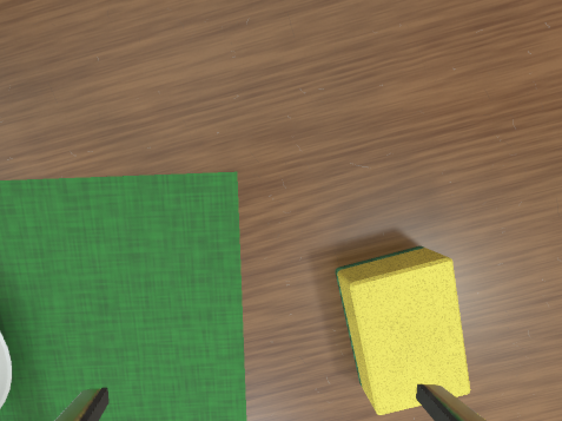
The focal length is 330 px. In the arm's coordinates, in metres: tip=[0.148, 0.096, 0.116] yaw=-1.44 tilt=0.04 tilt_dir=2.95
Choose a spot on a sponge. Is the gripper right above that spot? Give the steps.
Sponge: pixel (404, 326)
Spot straight below the gripper: (248, 263)
Gap right in the picture ≈ 0.109 m
Gap up in the picture ≈ -0.036 m
Picture right, in the arm's axes = (cos(yaw), sin(yaw)) = (cos(-1.44), sin(-1.44)) = (0.130, -0.991)
Picture up, in the arm's axes = (-sin(yaw), cos(yaw)) = (0.991, 0.130)
Move = gap right × picture right + gap up × picture up = 0.109 × (0.130, -0.991) + (-0.036) × (0.991, 0.130) = (-0.022, -0.113) m
New position = tip + move = (0.148, 0.096) + (-0.022, -0.113) = (0.126, -0.017) m
Length of the move = √((-0.022)² + (-0.113)²) = 0.115 m
Lined up (within 0.02 m)? 0.115 ≥ 0.02, so no
